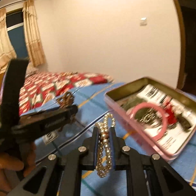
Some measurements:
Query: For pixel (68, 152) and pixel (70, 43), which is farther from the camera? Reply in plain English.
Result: Pixel (70, 43), it's more distant.
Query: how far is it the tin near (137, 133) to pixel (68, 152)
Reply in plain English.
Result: That's roughly 12.5 centimeters.
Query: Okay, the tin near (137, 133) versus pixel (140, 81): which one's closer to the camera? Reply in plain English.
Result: It looks like the tin near (137, 133) is nearer.
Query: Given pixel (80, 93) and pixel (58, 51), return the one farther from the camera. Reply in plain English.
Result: The farther one is pixel (58, 51).
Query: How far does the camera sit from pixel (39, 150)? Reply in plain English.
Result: Roughly 15.6 centimeters.
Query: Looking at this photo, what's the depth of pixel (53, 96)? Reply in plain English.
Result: That's 38.3 centimeters.
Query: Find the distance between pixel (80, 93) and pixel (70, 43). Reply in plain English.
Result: ~174.9 centimeters
